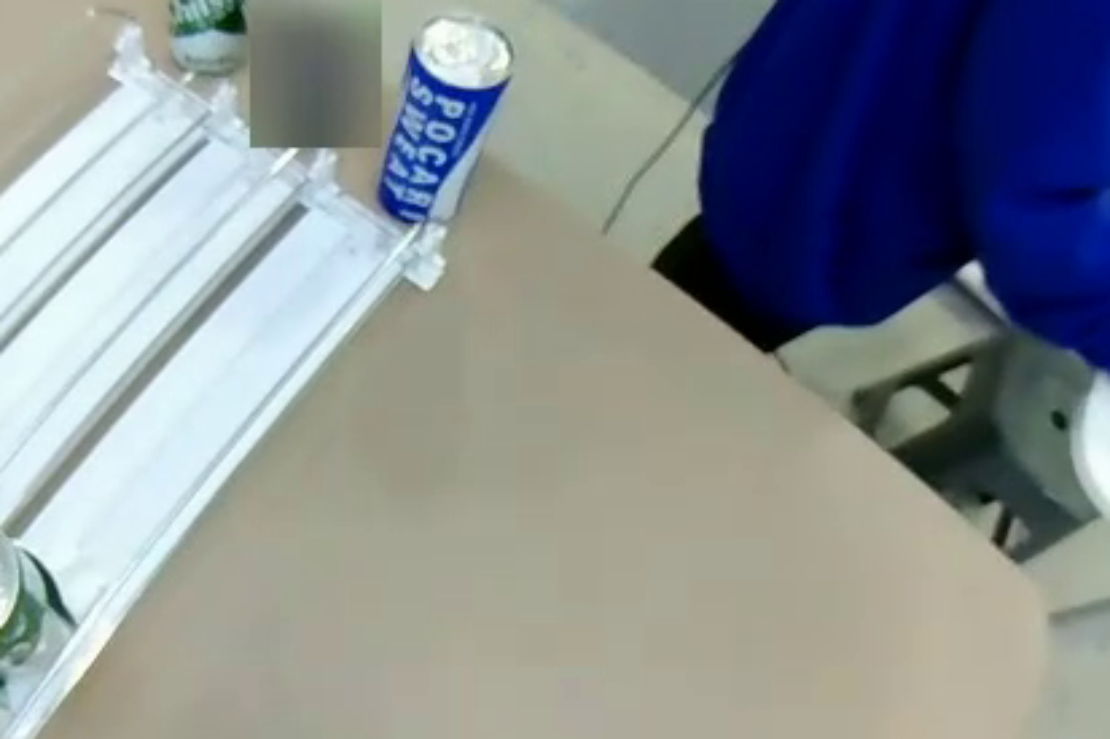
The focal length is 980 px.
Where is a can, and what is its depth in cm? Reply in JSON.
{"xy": [463, 60], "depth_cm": 44.6}
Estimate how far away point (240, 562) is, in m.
0.480
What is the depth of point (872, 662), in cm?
54.4
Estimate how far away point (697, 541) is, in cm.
54.0
